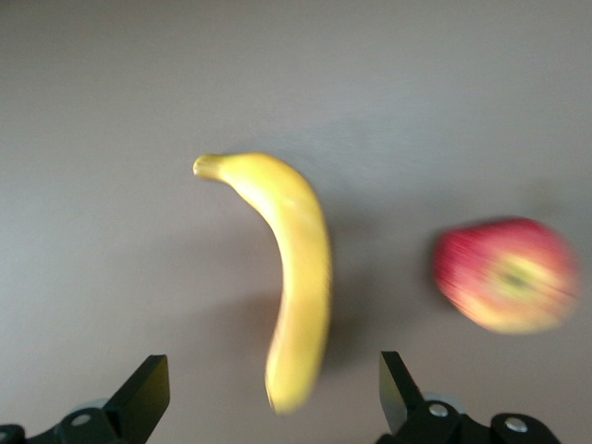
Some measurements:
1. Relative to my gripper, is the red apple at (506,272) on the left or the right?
right
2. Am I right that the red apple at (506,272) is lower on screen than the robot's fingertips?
no
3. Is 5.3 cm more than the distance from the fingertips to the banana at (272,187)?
no
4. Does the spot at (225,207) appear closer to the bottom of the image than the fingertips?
no
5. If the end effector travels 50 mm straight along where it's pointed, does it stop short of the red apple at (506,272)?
no
